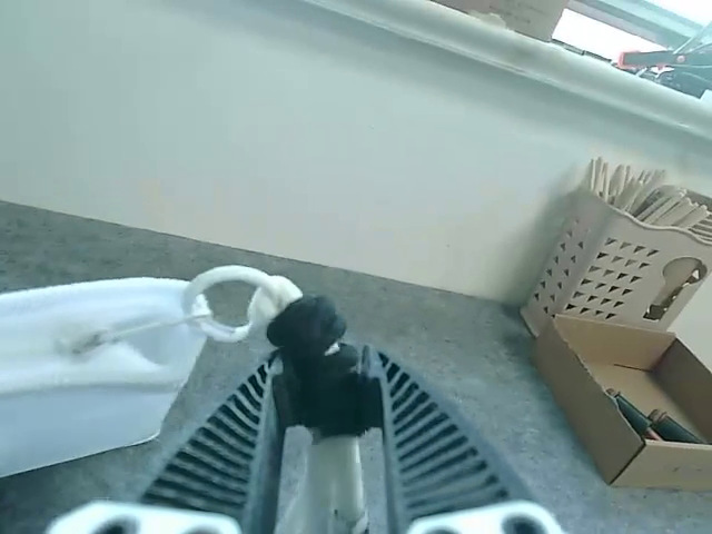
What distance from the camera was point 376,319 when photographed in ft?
1.533

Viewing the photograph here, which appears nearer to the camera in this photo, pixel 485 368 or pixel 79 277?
pixel 79 277

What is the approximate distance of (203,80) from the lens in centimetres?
43.1

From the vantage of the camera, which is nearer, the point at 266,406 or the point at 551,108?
the point at 266,406

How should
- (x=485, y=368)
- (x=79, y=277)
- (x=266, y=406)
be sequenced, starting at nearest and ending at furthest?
(x=266, y=406)
(x=79, y=277)
(x=485, y=368)

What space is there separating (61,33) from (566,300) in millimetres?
508

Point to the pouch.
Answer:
[90, 356]

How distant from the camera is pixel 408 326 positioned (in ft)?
1.553

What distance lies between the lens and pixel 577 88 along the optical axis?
485 millimetres

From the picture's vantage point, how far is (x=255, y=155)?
47.2cm

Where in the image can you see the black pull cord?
(317, 335)

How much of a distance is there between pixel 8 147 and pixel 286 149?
9.34 inches

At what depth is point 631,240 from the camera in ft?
1.635

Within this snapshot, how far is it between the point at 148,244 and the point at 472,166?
32.4 centimetres

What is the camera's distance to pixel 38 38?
0.393m

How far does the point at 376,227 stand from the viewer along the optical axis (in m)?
0.533

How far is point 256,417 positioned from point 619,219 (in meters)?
0.468

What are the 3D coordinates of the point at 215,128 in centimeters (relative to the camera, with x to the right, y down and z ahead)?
(-13.9, -12.6, 45.4)

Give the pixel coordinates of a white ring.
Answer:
(228, 302)

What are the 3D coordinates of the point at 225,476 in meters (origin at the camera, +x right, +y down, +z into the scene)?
(-0.025, 0.036, 0.086)

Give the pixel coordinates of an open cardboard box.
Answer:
(623, 413)
